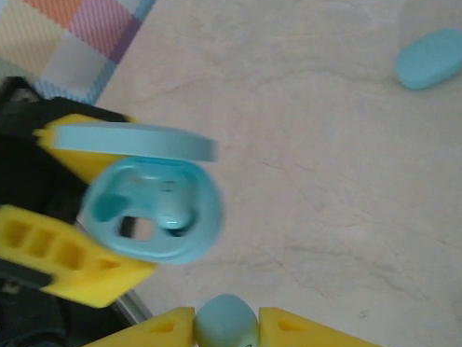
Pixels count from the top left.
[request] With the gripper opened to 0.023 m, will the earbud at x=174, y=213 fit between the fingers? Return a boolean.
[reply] true
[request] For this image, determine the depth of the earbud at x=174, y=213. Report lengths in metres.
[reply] 0.127 m
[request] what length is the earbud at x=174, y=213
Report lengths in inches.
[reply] 0.7 in
